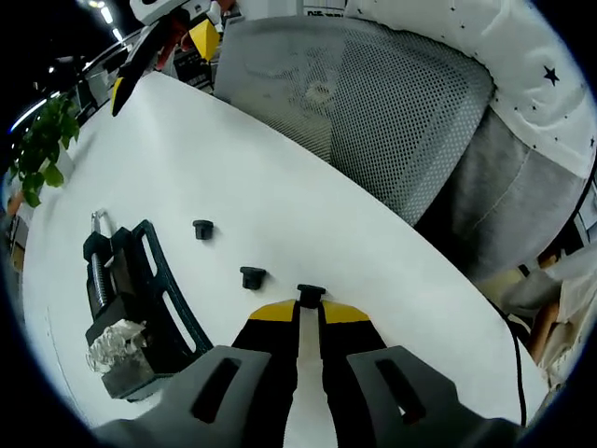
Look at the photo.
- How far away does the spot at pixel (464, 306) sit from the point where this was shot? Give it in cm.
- approximately 11.8 cm
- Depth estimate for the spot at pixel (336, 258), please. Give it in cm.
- approximately 14.8 cm
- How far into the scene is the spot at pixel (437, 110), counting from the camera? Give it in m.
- approximately 0.123 m
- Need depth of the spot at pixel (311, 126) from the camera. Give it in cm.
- approximately 22.9 cm
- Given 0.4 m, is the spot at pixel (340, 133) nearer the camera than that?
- yes
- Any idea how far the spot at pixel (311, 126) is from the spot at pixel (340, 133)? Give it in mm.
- approximately 43 mm
